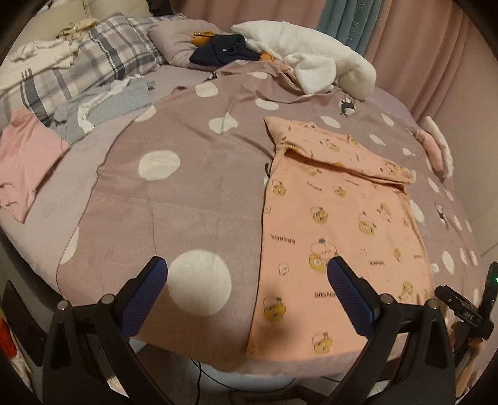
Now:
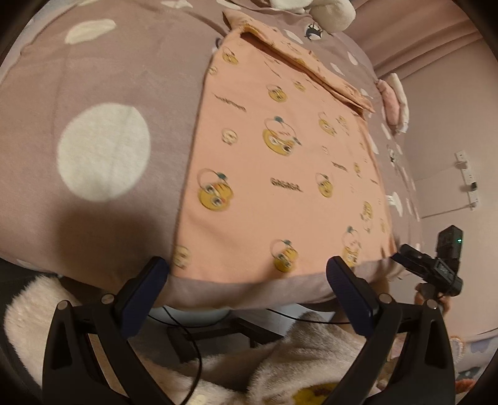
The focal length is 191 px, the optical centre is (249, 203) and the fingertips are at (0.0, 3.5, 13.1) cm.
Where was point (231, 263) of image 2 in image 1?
[284, 349]
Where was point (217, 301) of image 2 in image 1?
[274, 370]
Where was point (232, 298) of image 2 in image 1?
[284, 369]
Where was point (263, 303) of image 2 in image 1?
[309, 373]
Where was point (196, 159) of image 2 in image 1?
[261, 290]
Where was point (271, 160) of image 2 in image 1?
[315, 279]
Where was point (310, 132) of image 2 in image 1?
[349, 242]
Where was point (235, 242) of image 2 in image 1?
[287, 338]
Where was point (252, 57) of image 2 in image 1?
[296, 180]
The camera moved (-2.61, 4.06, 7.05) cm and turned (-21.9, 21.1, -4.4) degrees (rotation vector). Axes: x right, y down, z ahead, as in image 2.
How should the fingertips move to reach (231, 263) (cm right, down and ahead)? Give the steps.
In image 1: (284, 349)
Lens distortion: too large to triangulate
Estimated depth: about 11.3 cm
Right of the camera = (x - centre x) * depth / focal length = (231 - 249) * 11.3 / 191 = -1.1 cm
Down from the camera = (y - centre y) * depth / focal length = (263 - 203) * 11.3 / 191 = 3.5 cm
From the fingertips = (right, down, depth) - fingertips = (-1.1, 3.5, 11.3) - (0.0, 3.5, 13.1) = (-1.1, 0.0, -1.8) cm
Between the fingers? yes
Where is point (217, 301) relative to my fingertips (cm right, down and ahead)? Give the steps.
In image 1: (274, 370)
Lens distortion: too large to triangulate
Estimated depth: about 11.4 cm
Right of the camera: about -2.1 cm
Down from the camera: about 6.5 cm
From the fingertips = (right, down, depth) - fingertips = (-2.1, 6.5, 11.4) - (0.0, 3.5, 13.1) = (-2.1, 3.0, -1.7) cm
Between the fingers? no
